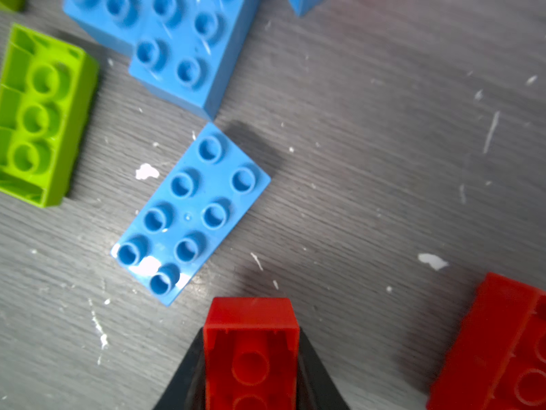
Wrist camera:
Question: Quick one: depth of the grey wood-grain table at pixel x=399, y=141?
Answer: 10.7 centimeters

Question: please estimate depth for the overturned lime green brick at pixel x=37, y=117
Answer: 9.2 centimeters

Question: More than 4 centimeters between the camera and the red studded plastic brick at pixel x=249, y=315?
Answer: yes

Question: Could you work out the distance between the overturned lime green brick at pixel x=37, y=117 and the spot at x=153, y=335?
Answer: 10.8 centimeters

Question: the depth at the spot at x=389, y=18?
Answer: 10.3 centimeters

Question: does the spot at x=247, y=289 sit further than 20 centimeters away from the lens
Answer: no

